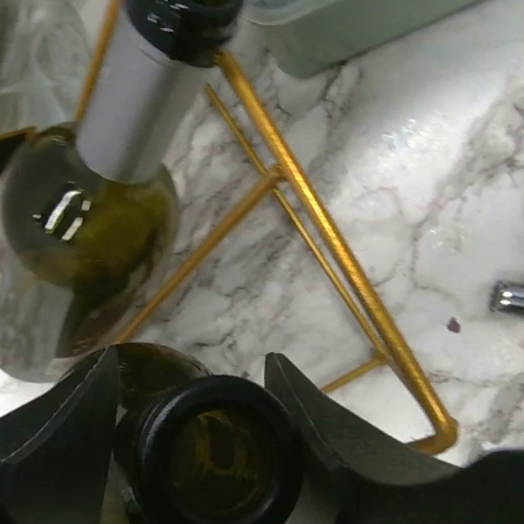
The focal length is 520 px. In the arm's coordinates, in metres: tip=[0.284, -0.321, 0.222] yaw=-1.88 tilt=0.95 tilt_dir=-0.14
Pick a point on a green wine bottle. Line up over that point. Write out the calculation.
Green wine bottle: pixel (207, 468)
Where the gripper would land: (274, 342)
Error right in the picture ≈ 0.016 m, ignoring height (the point only appears left of the landing spot because of the viewpoint)
Error up in the picture ≈ -0.017 m
Picture right, in the arm's axes = (cos(yaw), sin(yaw)) = (cos(-1.88), sin(-1.88)) = (-0.304, -0.953)
Picture up, in the arm's axes = (-sin(yaw), cos(yaw)) = (0.953, -0.304)
Move = error right × picture right + error up × picture up = 0.016 × (-0.304, -0.953) + (-0.017) × (0.953, -0.304) = (-0.021, -0.010) m
New position = tip + move = (0.284, -0.321) + (-0.021, -0.010) = (0.263, -0.331) m
Distance to move = √((-0.021)² + (-0.010)²) = 0.023 m
Lined up to begin with (within 0.02 m)? 0.023 ≥ 0.02, so no
